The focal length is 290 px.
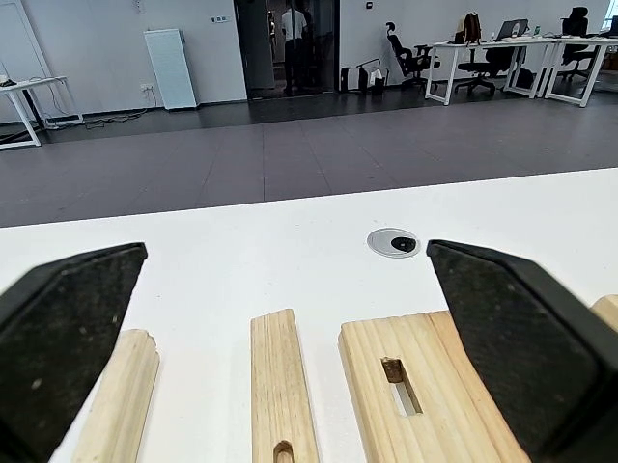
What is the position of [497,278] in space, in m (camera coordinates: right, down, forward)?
(0.043, 0.008, 0.066)

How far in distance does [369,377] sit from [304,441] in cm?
5.4

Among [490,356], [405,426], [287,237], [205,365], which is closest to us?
[490,356]

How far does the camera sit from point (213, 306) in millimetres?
285

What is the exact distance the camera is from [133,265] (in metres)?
0.089

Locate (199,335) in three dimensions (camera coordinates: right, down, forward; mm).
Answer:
(-93, 81, 256)

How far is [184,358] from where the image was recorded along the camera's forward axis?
0.237 m

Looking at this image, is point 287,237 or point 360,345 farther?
point 287,237

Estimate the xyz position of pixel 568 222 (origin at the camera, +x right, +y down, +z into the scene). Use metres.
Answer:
(0.331, -0.025, 0.367)

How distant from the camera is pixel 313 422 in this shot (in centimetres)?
18.3

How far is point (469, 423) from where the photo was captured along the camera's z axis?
164 millimetres

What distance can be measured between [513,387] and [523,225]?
15.35 inches

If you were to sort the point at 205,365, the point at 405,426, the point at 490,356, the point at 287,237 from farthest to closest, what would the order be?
the point at 287,237
the point at 205,365
the point at 405,426
the point at 490,356

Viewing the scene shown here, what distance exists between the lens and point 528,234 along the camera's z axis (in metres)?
0.351

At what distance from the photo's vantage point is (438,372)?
0.626 ft

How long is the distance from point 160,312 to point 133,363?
0.083m

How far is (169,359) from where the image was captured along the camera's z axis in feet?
0.778

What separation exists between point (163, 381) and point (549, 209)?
0.493m

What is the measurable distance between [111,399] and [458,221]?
404mm

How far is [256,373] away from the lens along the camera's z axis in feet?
0.654

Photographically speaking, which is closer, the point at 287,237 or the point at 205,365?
the point at 205,365

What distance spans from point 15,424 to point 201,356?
0.657 ft

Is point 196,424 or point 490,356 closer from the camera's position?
point 490,356
